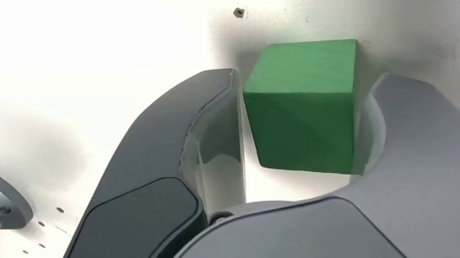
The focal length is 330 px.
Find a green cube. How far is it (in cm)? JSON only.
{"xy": [304, 106], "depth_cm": 11.3}
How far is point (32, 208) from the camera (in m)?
0.365
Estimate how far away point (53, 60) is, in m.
0.207
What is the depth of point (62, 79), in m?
0.216
